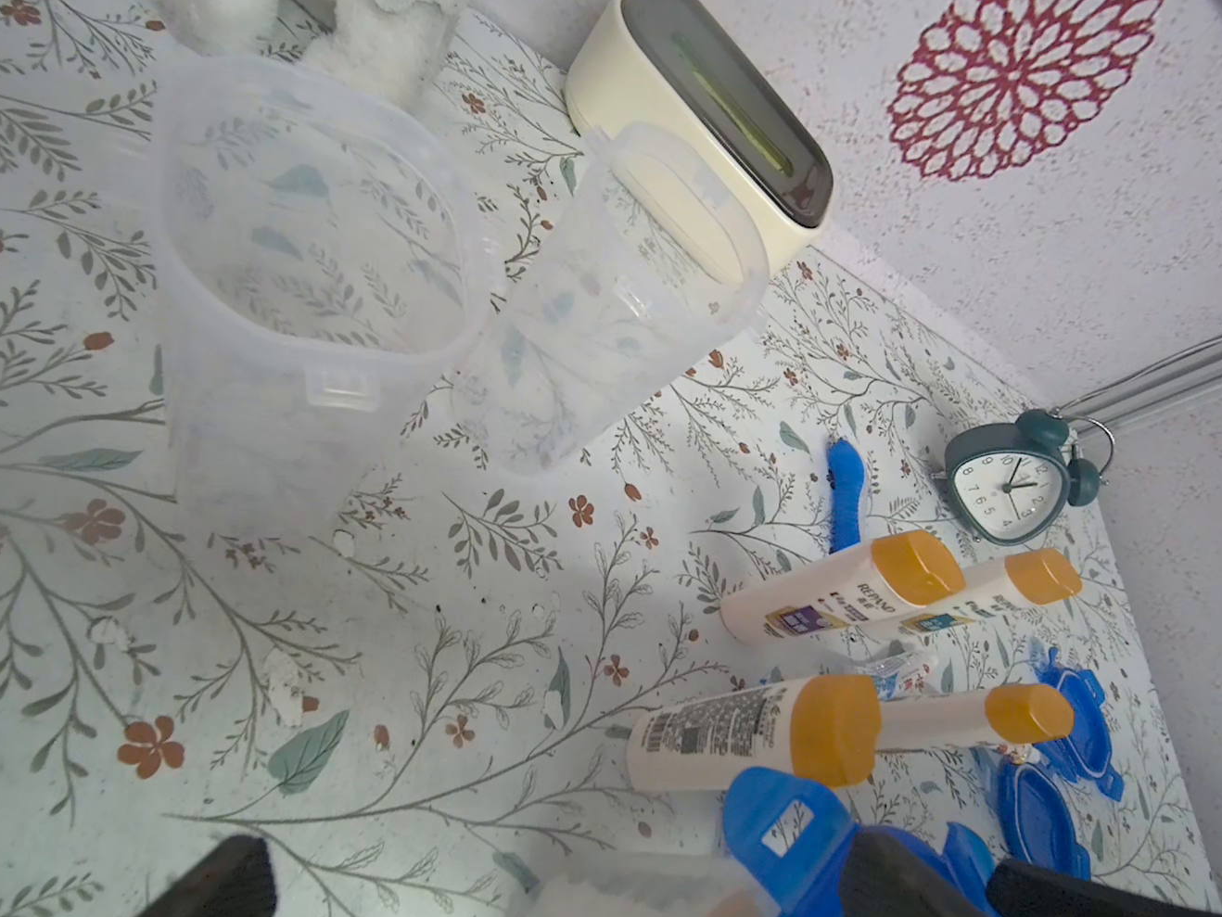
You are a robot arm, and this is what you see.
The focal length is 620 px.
From the camera, how far is the white orange-capped bottle at x=886, y=578? No need to be exact. -> around 291 mm
From the camera, how far is the teal alarm clock? No need to be exact. -> around 506 mm
Okay, and how long is the white orange-capped bottle at x=886, y=578? No need to be exact. -> around 118 mm
how wide is the white orange-capped bottle at x=886, y=578, more than 16 mm? Reply YES or NO. -> YES
